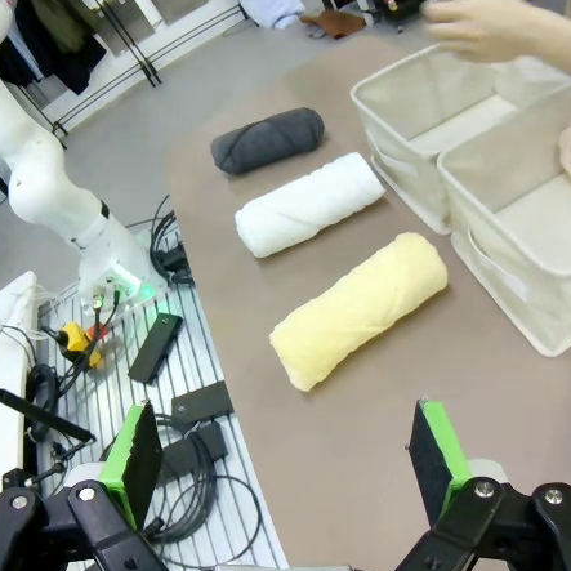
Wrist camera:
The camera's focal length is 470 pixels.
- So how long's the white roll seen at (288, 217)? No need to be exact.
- ~21cm
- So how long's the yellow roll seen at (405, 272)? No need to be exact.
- ~22cm
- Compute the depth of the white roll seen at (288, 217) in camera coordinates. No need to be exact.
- ~66cm
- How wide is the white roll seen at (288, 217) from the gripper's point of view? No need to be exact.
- ~8cm
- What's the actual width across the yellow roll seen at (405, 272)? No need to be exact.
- ~8cm
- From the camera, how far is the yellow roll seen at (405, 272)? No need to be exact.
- ~51cm
